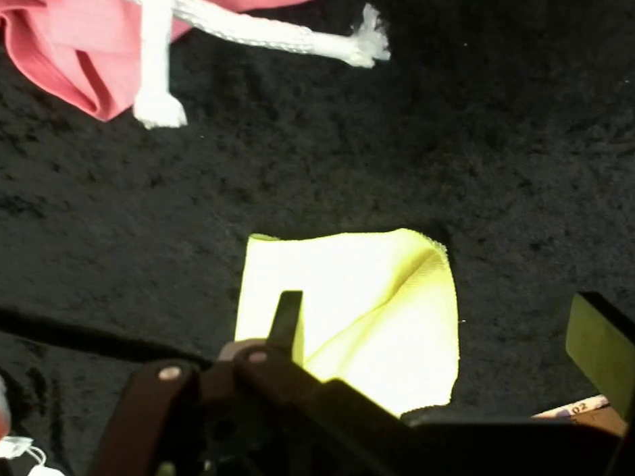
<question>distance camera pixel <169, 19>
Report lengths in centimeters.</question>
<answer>about 25.6 centimeters</answer>
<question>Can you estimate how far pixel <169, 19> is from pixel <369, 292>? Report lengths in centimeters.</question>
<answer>about 19.5 centimeters</answer>
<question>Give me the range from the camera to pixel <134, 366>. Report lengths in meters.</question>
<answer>about 0.380 meters</answer>
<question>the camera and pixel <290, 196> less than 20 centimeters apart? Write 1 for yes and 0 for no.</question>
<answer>0</answer>
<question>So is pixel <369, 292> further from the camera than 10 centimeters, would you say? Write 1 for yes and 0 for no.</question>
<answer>1</answer>
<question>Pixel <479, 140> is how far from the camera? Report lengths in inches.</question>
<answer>about 11.6 inches</answer>
